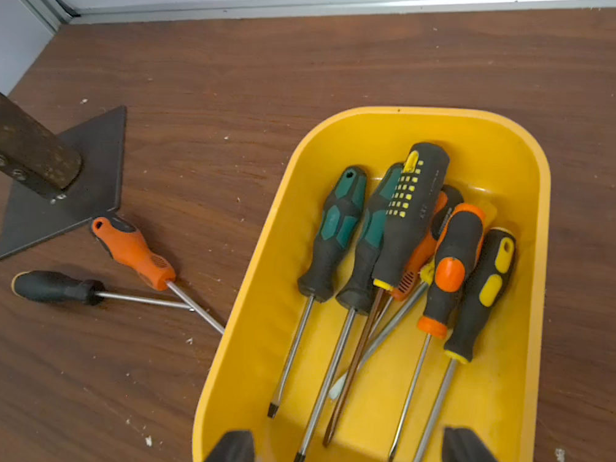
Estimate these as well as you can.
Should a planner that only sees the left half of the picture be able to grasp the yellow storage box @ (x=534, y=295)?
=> no
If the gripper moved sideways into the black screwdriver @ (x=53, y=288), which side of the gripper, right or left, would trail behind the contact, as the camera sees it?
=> right
